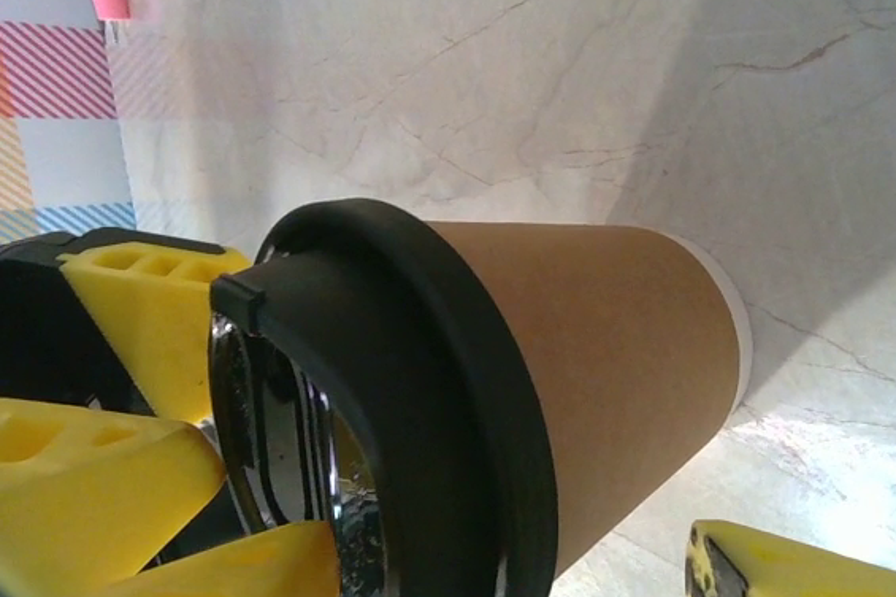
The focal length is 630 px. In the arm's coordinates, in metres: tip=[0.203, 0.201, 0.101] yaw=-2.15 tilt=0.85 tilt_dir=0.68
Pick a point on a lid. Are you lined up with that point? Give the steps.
Lid: pixel (397, 413)
Spot straight below the gripper: (510, 553)
Offset right in the image ≈ -0.006 m
Offset up in the image ≈ 0.025 m
Image right, in the arm's axes = (cos(yaw), sin(yaw)) = (cos(-2.15), sin(-2.15)) = (-0.547, -0.837)
Image up, in the arm's axes = (-sin(yaw), cos(yaw)) = (0.837, -0.547)
Move = offset right * image right + offset up * image up = -0.006 * (-0.547, -0.837) + 0.025 * (0.837, -0.547) = (0.024, -0.009) m
Target = tip + move = (0.203, 0.201) + (0.024, -0.009) = (0.227, 0.192) m
Length of the move = sqrt(0.024^2 + (-0.009)^2) = 0.026 m
Lined up (within 0.02 m)? 0.026 >= 0.02, so no
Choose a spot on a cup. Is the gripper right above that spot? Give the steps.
Cup: pixel (617, 346)
Spot straight below the gripper: (510, 553)
Offset right in the image ≈ -0.006 m (as if seen from straight overhead; perspective puts the point's pixel right of the landing spot)
Offset up in the image ≈ 0.025 m
Image right, in the arm's axes = (cos(yaw), sin(yaw)) = (cos(-2.15), sin(-2.15)) = (-0.547, -0.837)
Image up, in the arm's axes = (-sin(yaw), cos(yaw)) = (0.837, -0.547)
Move = offset right * image right + offset up * image up = -0.006 * (-0.547, -0.837) + 0.025 * (0.837, -0.547) = (0.024, -0.009) m
Target = tip + move = (0.203, 0.201) + (0.024, -0.009) = (0.227, 0.192) m
Length of the move = sqrt(0.024^2 + (-0.009)^2) = 0.026 m
Lined up (within 0.02 m)? 0.026 >= 0.02, so no
